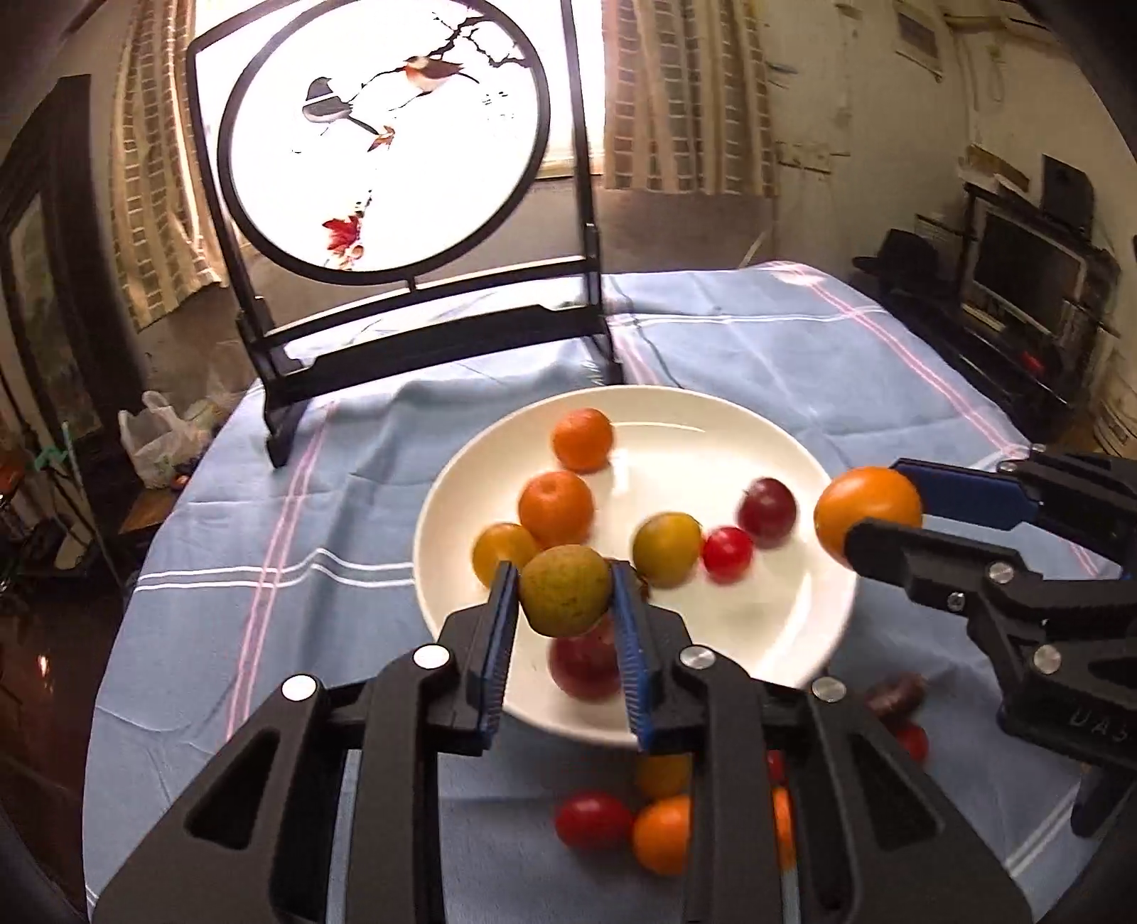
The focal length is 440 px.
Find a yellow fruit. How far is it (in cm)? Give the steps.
Location: (499, 544)
Edge pixels: (472, 565), (530, 534)
Apparent span = √((530 - 472)² + (565 - 534)²) = 66 px
Physical span ≈ 3.5 cm
Distance = focal length × physical span / apparent span = 440 × 3.5 / 66 = 23.3 cm
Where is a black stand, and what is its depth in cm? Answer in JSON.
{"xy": [293, 383], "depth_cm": 39.2}
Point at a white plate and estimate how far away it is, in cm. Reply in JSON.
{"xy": [688, 450], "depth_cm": 30.9}
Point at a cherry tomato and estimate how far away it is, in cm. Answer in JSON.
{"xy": [594, 819], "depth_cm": 13.1}
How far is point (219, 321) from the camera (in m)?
0.895
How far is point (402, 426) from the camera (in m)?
0.370
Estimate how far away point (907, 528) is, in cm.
8.7
